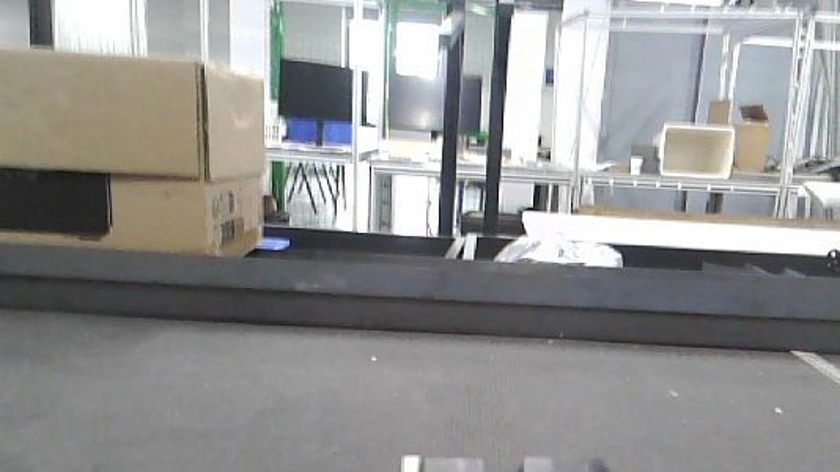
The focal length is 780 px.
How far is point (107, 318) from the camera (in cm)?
88.9
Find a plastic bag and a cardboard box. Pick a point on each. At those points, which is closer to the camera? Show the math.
Plastic bag: pixel (526, 249), depth ≈ 165.9 cm
Cardboard box: pixel (79, 112), depth ≈ 87.5 cm
Compare the depths: 87.5 < 165.9
Answer: cardboard box
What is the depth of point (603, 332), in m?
0.91
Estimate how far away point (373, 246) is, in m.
1.84
